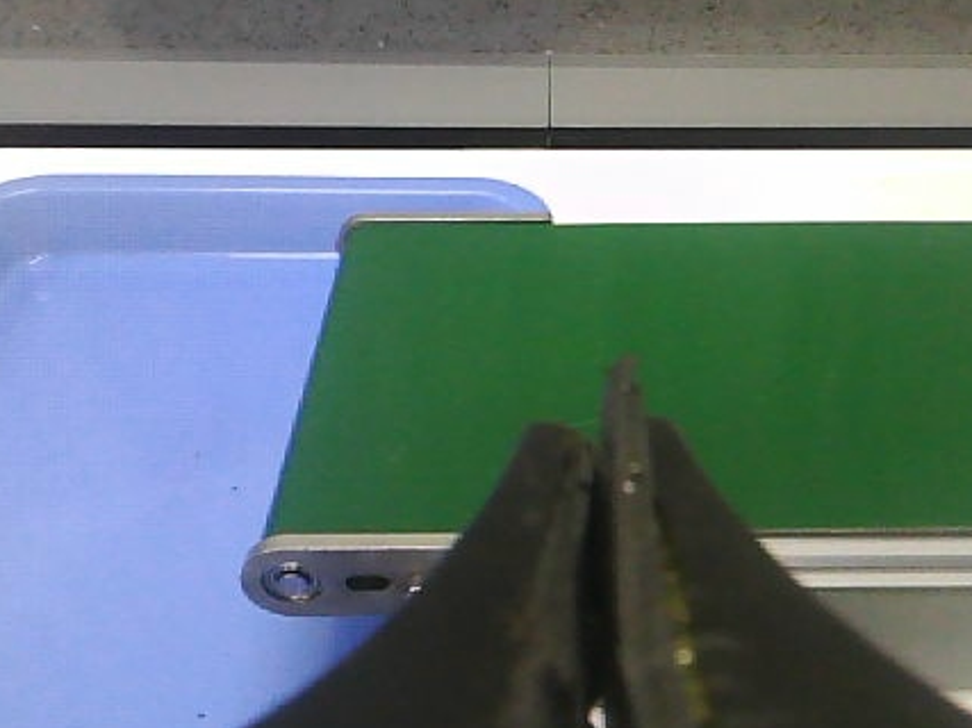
To reach the blue tray at (89, 344), the hand has to go left.
Depth-wise, along the approach, the blue tray at (89, 344) lies in front of the fingers by 0.318 meters.
